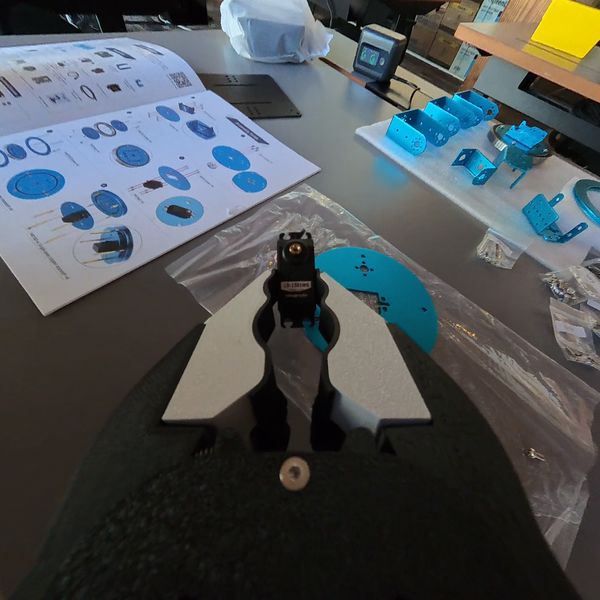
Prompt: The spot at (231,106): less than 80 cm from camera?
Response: Yes.

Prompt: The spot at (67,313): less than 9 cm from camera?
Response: No.

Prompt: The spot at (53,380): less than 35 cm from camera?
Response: Yes.

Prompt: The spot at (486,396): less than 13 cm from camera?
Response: No.

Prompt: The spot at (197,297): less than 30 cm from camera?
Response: Yes.

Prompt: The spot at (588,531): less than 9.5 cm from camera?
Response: No.

